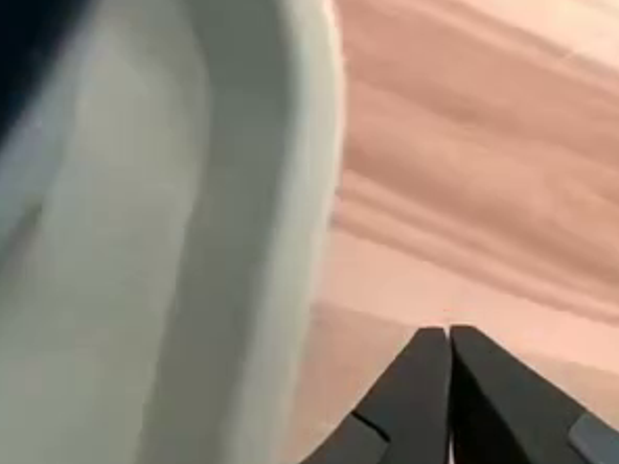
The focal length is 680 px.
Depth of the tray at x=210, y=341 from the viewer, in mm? The depth is 129 mm.
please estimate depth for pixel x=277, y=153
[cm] 13.4 cm.
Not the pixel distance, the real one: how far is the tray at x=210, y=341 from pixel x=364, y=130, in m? Estimated: 0.054 m.
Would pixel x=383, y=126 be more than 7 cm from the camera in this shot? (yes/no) Yes
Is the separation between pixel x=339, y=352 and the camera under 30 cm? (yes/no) Yes
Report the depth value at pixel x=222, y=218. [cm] Around 13.2 cm.
